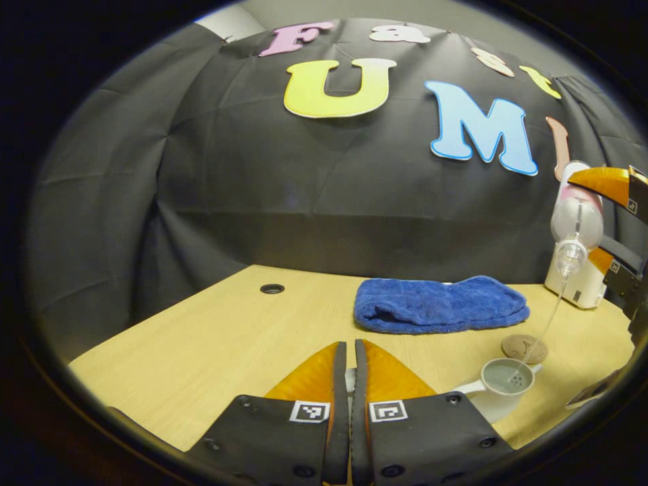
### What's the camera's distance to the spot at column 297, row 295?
around 0.467 metres

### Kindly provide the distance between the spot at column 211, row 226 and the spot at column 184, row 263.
around 0.180 metres

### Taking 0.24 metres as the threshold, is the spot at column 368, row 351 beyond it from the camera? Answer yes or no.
no

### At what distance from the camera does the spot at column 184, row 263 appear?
around 0.629 metres

